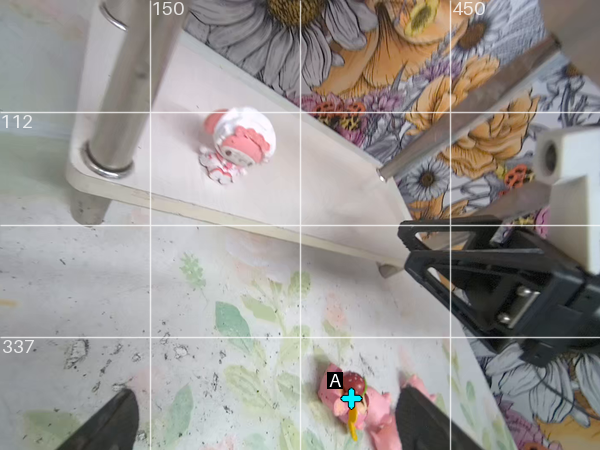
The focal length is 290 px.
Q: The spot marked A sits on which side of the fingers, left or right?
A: Right.
